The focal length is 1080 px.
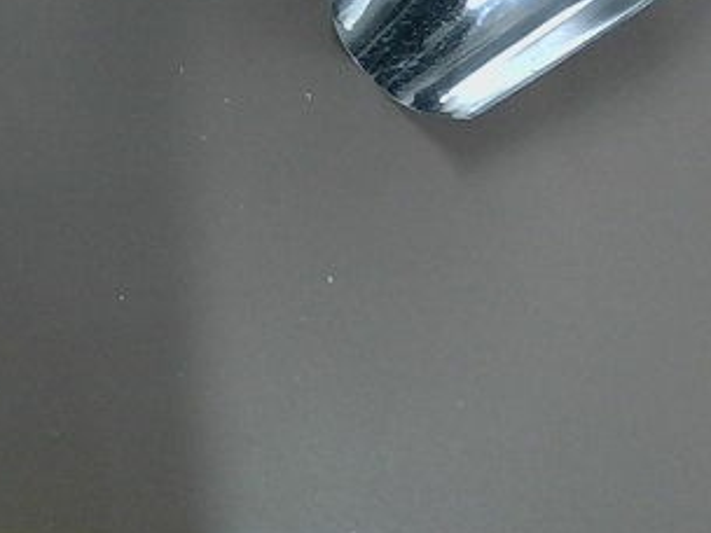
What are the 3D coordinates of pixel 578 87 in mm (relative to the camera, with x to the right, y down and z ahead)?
(77, -62, 366)

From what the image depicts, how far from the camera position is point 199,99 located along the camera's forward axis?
367mm

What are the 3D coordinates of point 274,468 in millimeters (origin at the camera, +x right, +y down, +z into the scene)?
(-27, 68, 379)

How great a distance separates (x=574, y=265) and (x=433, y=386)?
0.210 ft

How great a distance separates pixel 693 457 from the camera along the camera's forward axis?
377 mm

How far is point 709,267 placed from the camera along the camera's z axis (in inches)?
14.60

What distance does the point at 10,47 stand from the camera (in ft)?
1.201

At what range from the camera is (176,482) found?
1.244 ft

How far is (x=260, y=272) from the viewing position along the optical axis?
0.372 meters

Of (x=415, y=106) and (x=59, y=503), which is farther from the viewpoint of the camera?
(x=59, y=503)

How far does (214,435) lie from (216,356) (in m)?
0.027

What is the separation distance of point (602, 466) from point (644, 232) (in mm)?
82

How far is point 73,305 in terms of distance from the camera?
1.227 ft

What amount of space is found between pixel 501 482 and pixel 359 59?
0.153m

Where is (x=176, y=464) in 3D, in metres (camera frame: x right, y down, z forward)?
(-0.060, 0.066, 0.379)

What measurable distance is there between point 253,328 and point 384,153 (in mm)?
75

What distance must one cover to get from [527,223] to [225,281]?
0.345 feet

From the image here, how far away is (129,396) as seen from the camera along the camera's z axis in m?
0.377

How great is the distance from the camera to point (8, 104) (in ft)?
1.207
